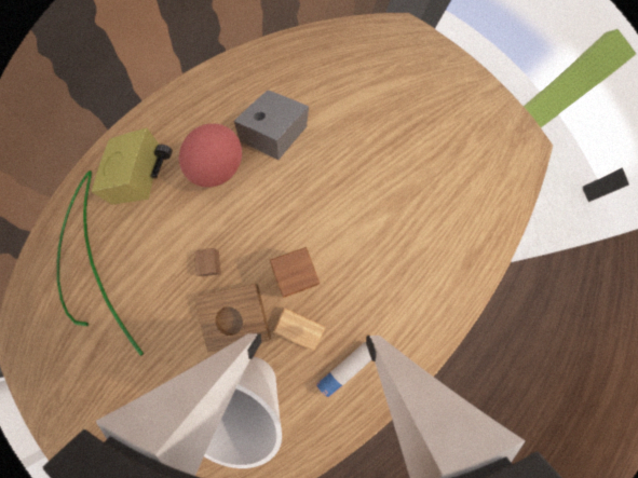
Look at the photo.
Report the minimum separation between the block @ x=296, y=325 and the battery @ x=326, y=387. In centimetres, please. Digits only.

2.8

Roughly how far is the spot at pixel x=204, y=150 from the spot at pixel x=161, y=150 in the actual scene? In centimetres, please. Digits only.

9.9

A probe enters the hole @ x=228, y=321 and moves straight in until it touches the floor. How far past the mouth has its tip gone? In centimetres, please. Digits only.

1.3

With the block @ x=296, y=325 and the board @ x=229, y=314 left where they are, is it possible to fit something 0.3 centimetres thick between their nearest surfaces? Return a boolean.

true

